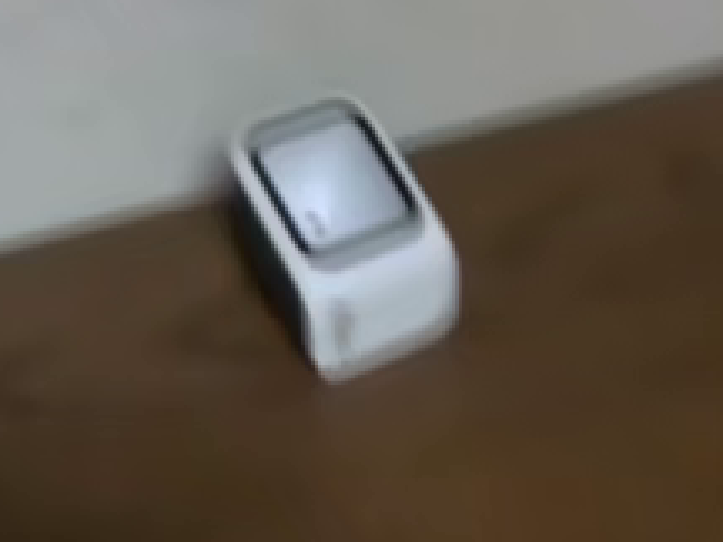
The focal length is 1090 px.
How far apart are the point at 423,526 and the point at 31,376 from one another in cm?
21.9

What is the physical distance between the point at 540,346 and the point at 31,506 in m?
0.282

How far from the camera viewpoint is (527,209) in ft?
2.240

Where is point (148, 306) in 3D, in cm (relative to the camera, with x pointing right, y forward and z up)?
(-12.1, 60.9, -2.0)

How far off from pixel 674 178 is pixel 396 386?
252 mm

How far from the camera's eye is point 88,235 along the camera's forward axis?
2.109ft

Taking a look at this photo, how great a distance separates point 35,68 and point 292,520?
0.880 feet

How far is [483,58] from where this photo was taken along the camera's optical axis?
27.37 inches

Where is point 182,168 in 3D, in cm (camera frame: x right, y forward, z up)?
(-11.1, 65.7, 6.2)

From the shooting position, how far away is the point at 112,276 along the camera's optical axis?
62.3 centimetres

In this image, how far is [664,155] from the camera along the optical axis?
72.6 cm

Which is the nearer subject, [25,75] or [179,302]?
[25,75]

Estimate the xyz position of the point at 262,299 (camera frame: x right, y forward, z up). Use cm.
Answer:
(-5.8, 61.9, -1.6)

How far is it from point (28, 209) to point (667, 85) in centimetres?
44.7

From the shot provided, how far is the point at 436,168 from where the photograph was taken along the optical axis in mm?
702

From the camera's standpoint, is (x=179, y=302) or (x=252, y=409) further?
(x=179, y=302)

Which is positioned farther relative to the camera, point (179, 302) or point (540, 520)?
point (179, 302)

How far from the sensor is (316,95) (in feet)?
2.165

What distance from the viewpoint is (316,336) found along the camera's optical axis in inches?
21.66

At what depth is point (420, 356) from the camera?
1.963 ft

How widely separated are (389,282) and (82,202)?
206mm
